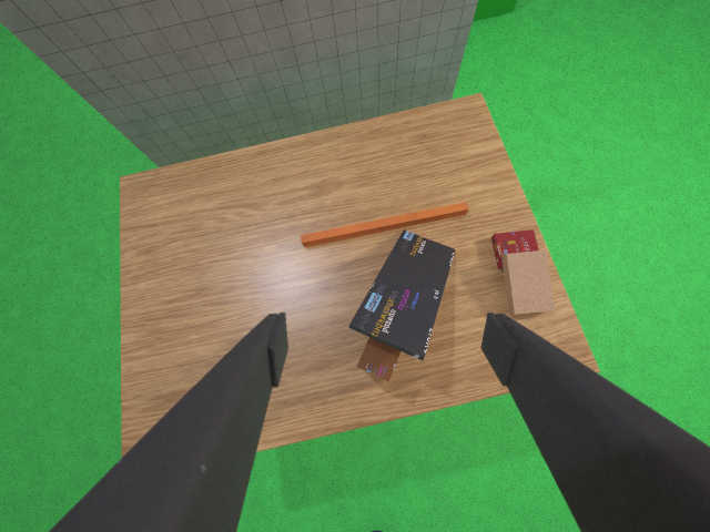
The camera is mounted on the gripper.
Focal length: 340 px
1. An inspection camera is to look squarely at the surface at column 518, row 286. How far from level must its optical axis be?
approximately 77°
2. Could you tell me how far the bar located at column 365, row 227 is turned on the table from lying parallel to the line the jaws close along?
approximately 10°
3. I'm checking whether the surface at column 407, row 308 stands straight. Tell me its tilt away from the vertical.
approximately 54°
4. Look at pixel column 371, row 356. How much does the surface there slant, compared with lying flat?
approximately 0°
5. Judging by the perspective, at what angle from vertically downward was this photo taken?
approximately 17°
